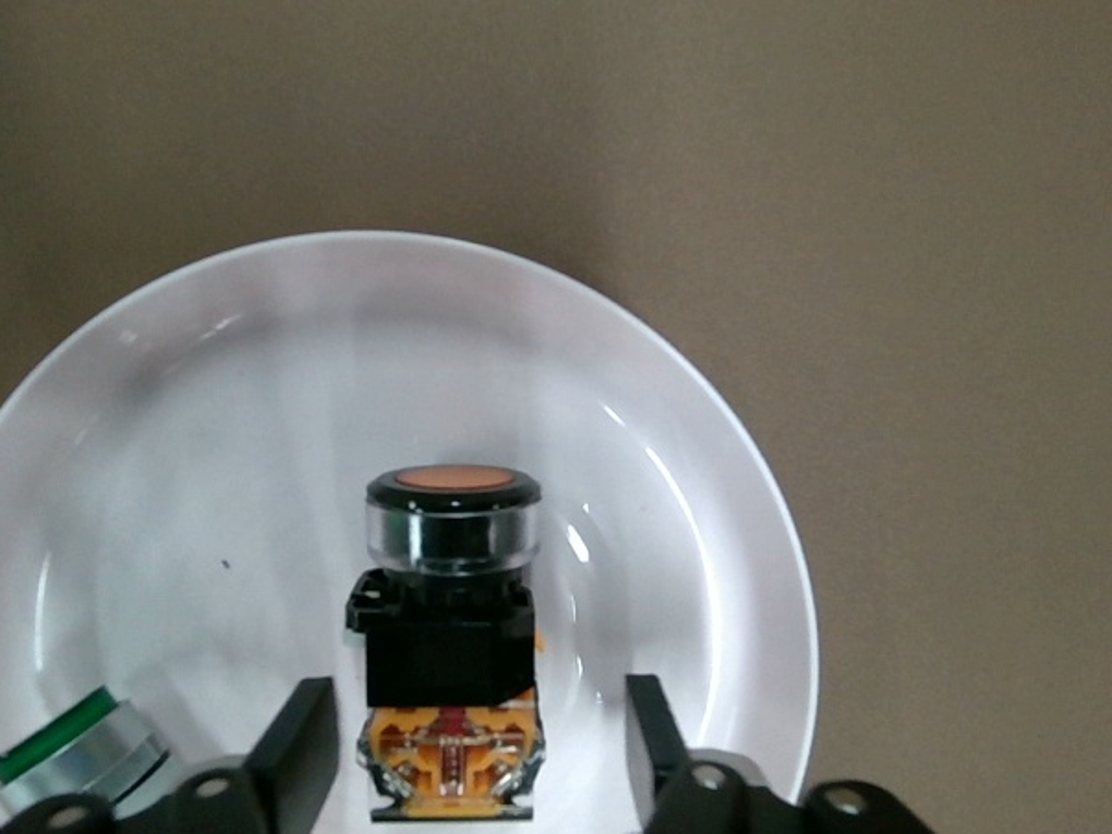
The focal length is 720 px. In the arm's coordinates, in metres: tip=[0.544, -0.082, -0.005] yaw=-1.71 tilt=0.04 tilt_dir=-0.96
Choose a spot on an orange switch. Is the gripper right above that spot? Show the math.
Orange switch: pixel (450, 630)
Going straight down, the gripper lands at: (479, 705)
Offset right in the image ≈ -0.004 m
Offset up in the image ≈ 0.029 m
Image right, in the arm's axes = (cos(yaw), sin(yaw)) = (cos(-1.71), sin(-1.71)) = (-0.139, -0.990)
Image up, in the arm's axes = (-sin(yaw), cos(yaw)) = (0.990, -0.139)
Move = offset right × image right + offset up × image up = -0.004 × (-0.139, -0.990) + 0.029 × (0.990, -0.139) = (0.029, 0.000) m
New position = tip + move = (0.544, -0.082) + (0.029, 0.000) = (0.573, -0.082) m
Distance to move = √(0.029² + 0.000²) = 0.029 m
Lined up (within 0.02 m)? 0.029 ≥ 0.02, so no
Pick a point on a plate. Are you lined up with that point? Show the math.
Plate: pixel (211, 464)
Going straight down, the gripper lands at: (479, 705)
Offset right in the image ≈ -0.057 m
Offset up in the image ≈ 0.058 m
Image right, in the arm's axes = (cos(yaw), sin(yaw)) = (cos(-1.71), sin(-1.71)) = (-0.139, -0.990)
Image up, in the arm's axes = (-sin(yaw), cos(yaw)) = (0.990, -0.139)
Move = offset right × image right + offset up × image up = -0.057 × (-0.139, -0.990) + 0.058 × (0.990, -0.139) = (0.065, 0.048) m
New position = tip + move = (0.544, -0.082) + (0.065, 0.048) = (0.609, -0.034) m
Distance to move = √(0.065² + 0.048²) = 0.081 m
Lined up (within 0.02 m)? 0.081 ≥ 0.02, so no
